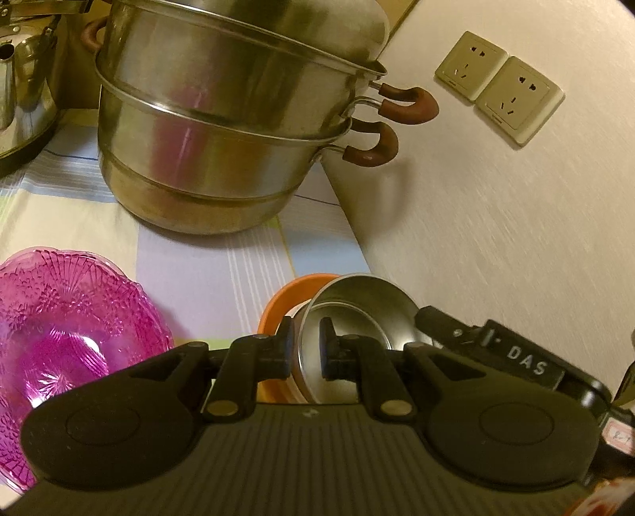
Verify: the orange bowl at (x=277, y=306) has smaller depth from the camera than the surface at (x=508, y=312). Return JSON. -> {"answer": true}
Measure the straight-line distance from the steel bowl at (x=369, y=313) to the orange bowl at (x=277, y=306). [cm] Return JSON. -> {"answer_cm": 6.7}
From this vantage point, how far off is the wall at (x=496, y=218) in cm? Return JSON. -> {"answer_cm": 26.9}
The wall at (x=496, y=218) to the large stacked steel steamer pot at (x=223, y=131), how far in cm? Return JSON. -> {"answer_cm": 27.7}
